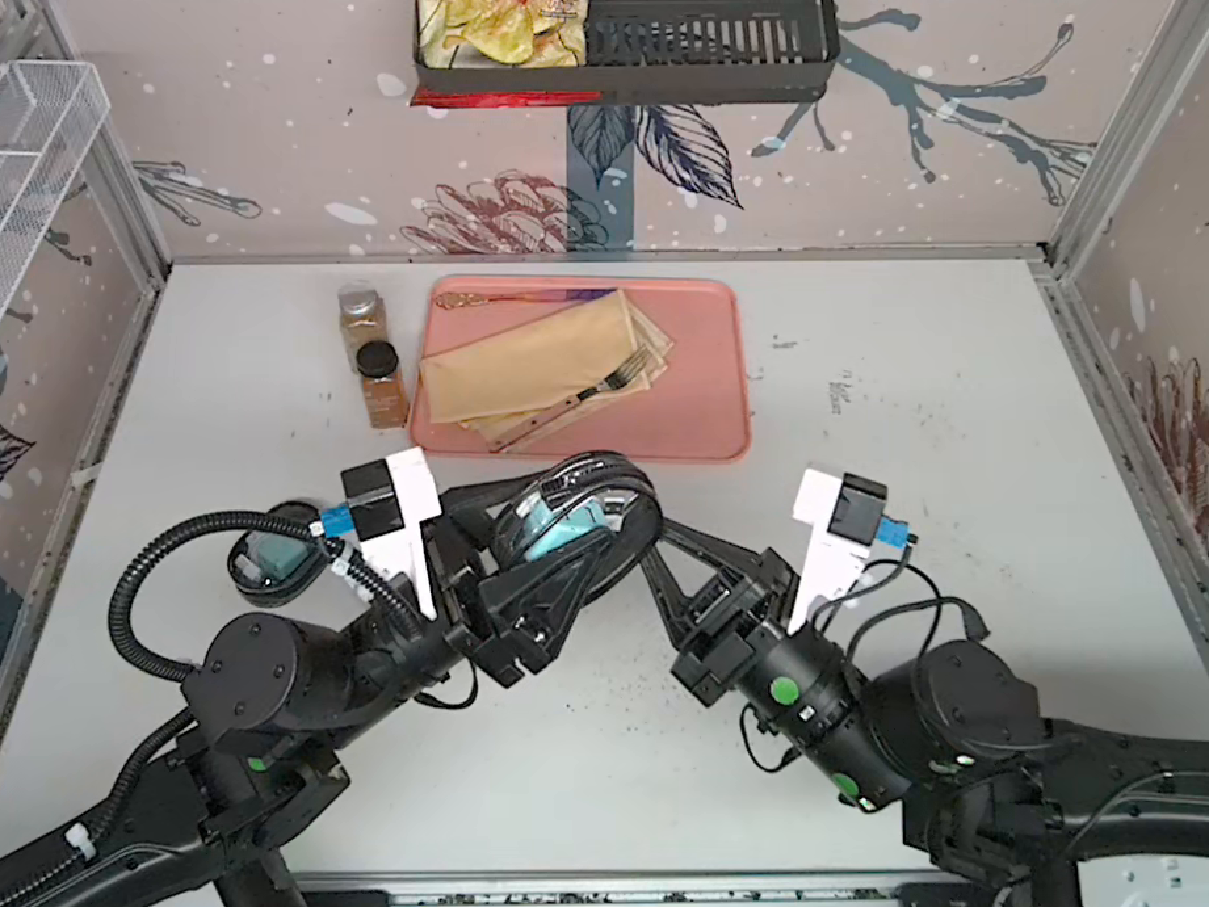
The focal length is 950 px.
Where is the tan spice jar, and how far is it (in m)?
(364, 319), 1.056 m
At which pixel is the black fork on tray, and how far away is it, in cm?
(626, 370), 109.6 cm
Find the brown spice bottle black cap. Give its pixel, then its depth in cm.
(383, 386), 101.0 cm
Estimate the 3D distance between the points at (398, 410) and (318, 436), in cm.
10.1
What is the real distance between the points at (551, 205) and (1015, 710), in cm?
86.2
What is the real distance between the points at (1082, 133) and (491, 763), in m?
0.966
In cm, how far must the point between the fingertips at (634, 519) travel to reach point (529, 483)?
6.7
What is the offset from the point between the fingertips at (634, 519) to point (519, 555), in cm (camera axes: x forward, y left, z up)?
-4.3, 6.8, -1.2
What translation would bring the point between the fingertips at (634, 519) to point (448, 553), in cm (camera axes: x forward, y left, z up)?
-2.2, 10.9, -1.6
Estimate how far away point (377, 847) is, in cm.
81.1
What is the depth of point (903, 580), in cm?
51.7
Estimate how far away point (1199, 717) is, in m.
0.875
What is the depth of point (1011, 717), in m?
0.470
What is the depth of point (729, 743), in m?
0.848
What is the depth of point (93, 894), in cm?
48.3
